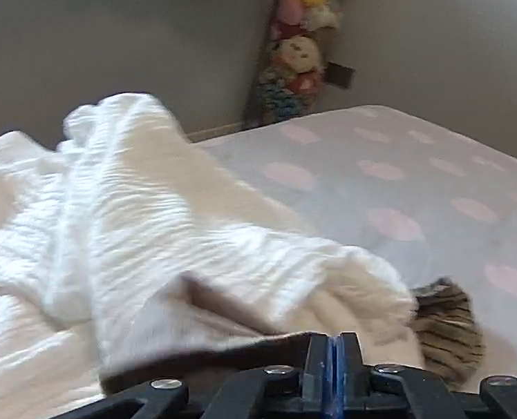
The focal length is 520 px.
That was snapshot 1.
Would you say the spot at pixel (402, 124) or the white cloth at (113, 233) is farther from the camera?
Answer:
The spot at pixel (402, 124)
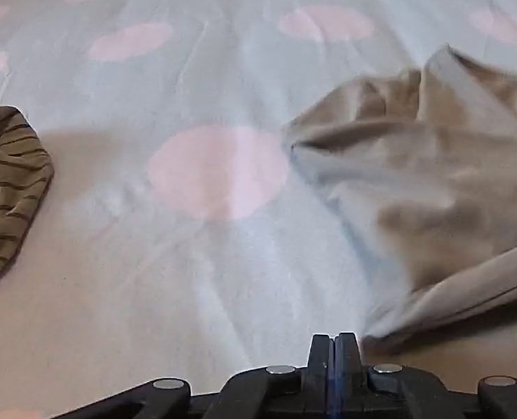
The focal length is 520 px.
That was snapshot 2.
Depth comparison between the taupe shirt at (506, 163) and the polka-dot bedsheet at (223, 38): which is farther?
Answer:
The polka-dot bedsheet
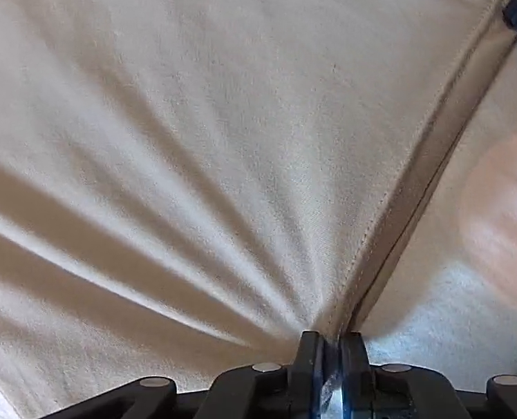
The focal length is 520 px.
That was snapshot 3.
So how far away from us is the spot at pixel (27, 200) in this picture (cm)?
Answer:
Roughly 18.4 centimeters
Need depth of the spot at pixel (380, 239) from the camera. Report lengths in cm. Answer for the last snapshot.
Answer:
Roughly 16.8 centimeters
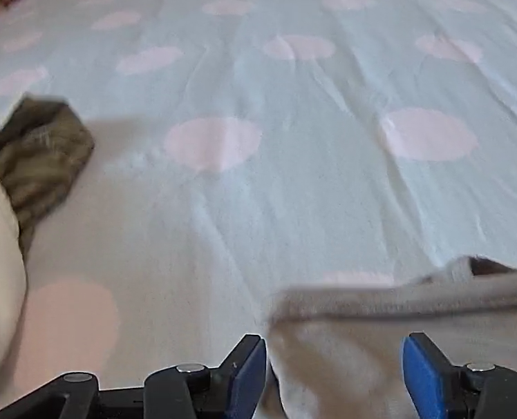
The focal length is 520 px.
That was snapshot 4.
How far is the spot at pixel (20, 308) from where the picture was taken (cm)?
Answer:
Roughly 24.7 centimeters
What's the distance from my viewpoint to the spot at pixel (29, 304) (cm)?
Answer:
Roughly 25.8 centimeters
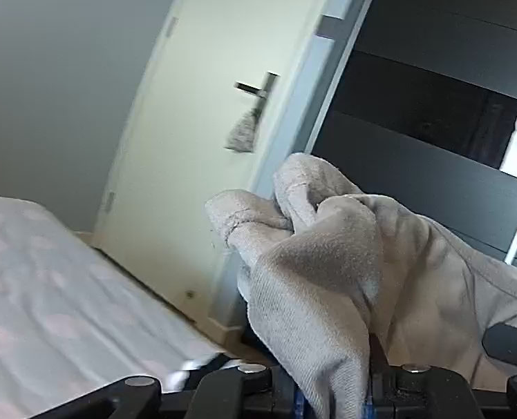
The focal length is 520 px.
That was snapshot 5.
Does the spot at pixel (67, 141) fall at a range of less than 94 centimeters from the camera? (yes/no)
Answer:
No
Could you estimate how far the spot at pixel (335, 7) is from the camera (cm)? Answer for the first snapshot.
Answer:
Roughly 190.8 centimeters
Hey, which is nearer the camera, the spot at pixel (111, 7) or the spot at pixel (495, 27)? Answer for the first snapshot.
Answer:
The spot at pixel (111, 7)
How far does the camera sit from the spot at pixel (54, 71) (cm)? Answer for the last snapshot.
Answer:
Roughly 209.3 centimeters
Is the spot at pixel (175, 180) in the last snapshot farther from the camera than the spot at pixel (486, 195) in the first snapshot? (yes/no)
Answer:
Yes
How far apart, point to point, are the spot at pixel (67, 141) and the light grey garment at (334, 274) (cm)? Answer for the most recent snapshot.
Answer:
Roughly 235.8 centimeters
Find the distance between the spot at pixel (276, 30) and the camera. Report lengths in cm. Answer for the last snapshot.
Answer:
Roughly 205.7 centimeters
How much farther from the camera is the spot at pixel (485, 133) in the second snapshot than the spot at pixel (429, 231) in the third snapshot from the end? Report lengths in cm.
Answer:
7.2 centimeters
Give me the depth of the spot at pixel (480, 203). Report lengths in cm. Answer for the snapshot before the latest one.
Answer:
Roughly 28.6 centimeters
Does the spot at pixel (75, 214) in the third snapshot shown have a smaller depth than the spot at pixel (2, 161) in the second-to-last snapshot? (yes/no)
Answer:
Yes
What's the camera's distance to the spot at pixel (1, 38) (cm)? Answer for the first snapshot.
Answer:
Roughly 108.7 centimeters
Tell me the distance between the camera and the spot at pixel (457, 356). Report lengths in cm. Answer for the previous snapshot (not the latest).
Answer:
Roughly 20.3 centimeters
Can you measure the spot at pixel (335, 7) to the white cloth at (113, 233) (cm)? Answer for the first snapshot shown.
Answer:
Roughly 187.8 centimeters
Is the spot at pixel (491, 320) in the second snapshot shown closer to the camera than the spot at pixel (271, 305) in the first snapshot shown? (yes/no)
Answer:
Yes
